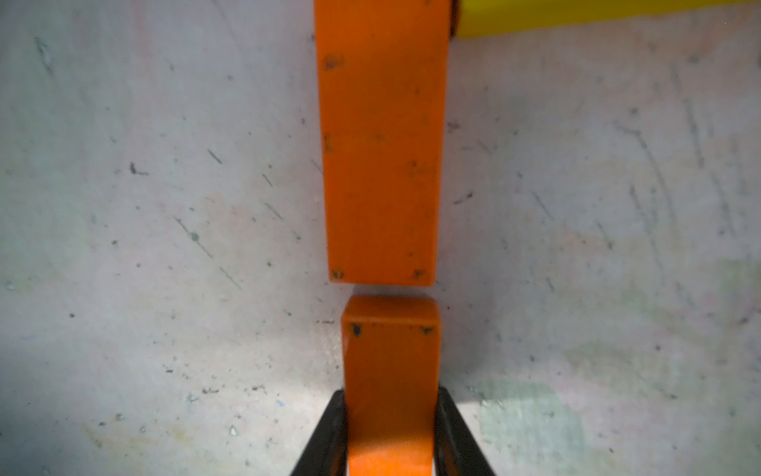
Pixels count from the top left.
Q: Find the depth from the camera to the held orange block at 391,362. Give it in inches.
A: approximately 3.1 in
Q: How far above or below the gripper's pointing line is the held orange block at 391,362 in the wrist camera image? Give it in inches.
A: 1.0 in up
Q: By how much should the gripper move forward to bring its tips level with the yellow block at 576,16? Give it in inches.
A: approximately 0.6 in
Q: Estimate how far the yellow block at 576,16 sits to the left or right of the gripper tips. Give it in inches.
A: 1.7 in to the right
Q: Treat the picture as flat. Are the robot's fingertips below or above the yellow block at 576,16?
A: below
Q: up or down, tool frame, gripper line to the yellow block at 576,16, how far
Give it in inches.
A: 4.1 in up
